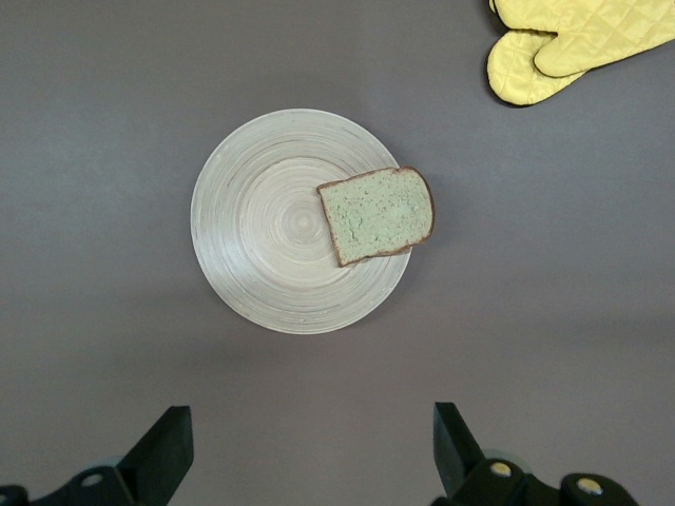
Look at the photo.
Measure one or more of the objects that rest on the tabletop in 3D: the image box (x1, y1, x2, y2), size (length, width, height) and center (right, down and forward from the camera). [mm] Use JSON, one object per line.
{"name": "round white plate", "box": [191, 110, 410, 334], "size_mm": [293, 277, 36], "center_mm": [-57, -39, 569]}

